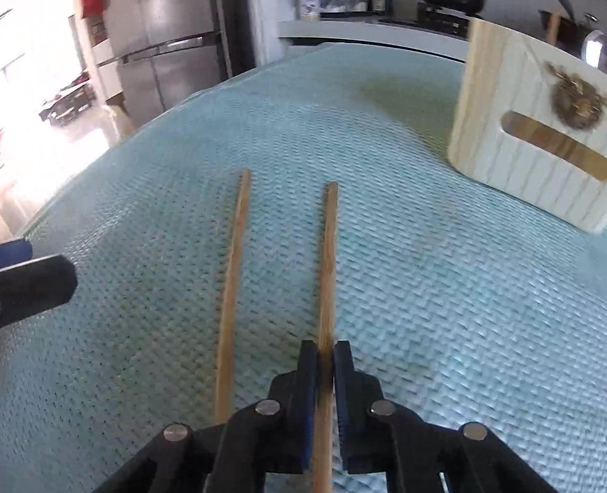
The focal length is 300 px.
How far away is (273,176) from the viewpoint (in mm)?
216

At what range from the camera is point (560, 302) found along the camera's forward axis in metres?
0.125

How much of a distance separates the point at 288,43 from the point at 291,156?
66.8cm

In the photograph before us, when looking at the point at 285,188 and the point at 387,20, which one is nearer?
the point at 285,188

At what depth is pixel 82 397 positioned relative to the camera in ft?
0.361

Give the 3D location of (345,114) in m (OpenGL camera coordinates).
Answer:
(0.041, 0.138, -0.286)

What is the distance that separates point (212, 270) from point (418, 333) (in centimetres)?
11.3

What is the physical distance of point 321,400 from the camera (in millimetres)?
106

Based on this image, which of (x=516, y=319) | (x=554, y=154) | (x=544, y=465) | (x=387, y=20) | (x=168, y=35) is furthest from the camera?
(x=168, y=35)

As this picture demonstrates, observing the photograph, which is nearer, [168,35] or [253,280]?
[253,280]

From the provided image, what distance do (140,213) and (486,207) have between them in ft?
0.836

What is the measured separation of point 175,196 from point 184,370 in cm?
13.9

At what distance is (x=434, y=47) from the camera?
489mm

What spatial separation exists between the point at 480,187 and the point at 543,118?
7.7cm

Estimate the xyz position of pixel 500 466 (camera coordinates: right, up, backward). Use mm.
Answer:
(45, -50, -43)

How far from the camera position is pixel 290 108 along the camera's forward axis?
1.001 feet

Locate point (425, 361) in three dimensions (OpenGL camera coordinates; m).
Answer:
(0.053, -0.050, -0.116)

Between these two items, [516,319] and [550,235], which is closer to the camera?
[516,319]

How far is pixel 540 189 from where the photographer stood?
171mm

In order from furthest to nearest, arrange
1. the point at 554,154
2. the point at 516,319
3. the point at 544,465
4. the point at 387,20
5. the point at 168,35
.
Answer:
the point at 168,35
the point at 387,20
the point at 554,154
the point at 516,319
the point at 544,465

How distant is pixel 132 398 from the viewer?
0.112 meters

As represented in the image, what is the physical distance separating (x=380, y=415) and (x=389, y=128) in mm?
256

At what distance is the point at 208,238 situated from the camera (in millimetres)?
179
